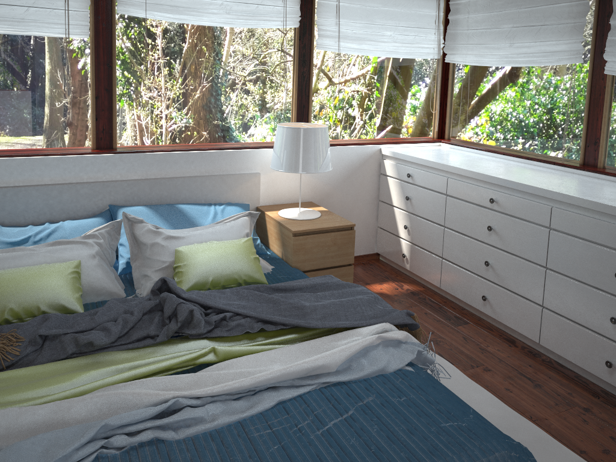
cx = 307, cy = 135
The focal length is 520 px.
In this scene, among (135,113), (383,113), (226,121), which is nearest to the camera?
(135,113)

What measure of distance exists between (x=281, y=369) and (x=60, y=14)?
7.72 feet

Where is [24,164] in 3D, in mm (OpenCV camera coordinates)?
(-1599, 162, 2959)

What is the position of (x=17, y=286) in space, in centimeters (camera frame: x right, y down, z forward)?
(-127, 66, 229)

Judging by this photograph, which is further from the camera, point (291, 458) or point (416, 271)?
point (416, 271)

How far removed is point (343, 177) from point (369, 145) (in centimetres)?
33

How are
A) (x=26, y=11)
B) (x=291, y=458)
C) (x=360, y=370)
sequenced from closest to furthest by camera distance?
(x=291, y=458) < (x=360, y=370) < (x=26, y=11)

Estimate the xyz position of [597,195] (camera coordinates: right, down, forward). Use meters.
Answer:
(1.43, 0.30, 2.59)

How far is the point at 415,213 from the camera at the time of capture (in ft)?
12.1

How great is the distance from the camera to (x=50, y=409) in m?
1.62

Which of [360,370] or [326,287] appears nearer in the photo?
[360,370]

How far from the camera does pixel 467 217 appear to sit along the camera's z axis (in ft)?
10.6

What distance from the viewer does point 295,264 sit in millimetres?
3092

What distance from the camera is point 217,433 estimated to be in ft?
5.40

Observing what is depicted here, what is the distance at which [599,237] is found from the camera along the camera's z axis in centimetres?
245

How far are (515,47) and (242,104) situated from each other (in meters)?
1.92

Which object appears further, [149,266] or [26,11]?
[26,11]

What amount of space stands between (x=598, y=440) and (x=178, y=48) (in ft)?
9.80

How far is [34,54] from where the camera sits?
9.97 feet

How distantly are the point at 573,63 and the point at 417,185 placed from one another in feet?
4.14

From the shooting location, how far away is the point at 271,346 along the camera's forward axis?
2.06m

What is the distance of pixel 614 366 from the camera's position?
2.40 meters

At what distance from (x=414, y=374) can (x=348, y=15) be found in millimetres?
2619
